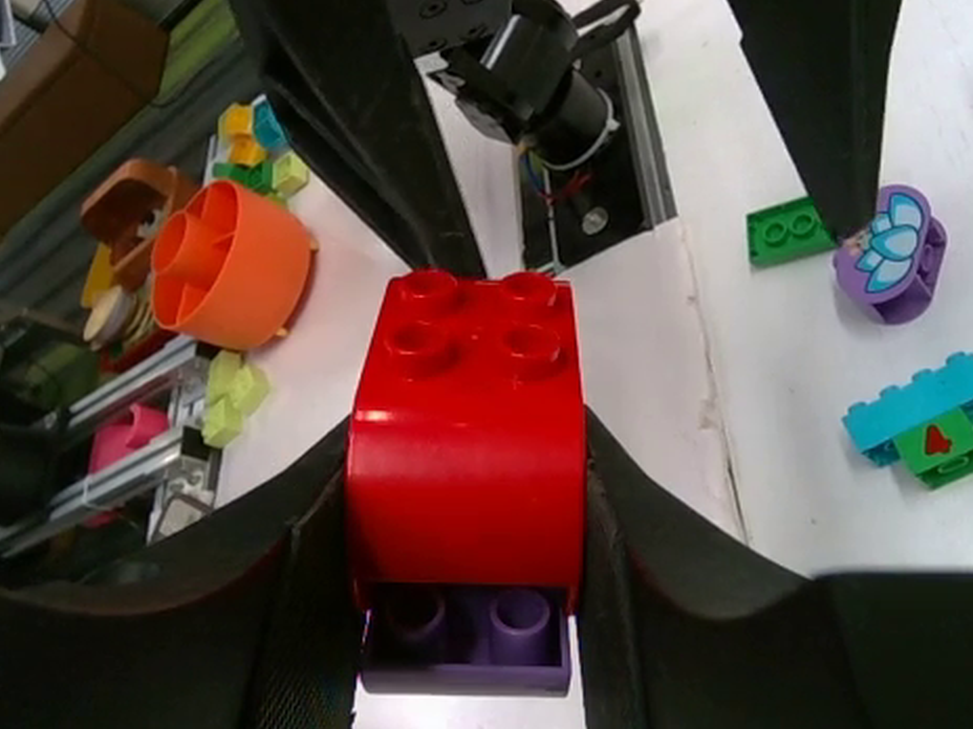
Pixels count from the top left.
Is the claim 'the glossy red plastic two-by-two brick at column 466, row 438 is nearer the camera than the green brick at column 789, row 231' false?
no
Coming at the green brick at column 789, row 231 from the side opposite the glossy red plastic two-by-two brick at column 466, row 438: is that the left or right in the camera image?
right
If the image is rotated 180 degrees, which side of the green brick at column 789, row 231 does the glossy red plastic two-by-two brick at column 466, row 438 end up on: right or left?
right
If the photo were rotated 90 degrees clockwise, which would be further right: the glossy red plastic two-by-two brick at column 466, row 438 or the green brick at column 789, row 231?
the green brick
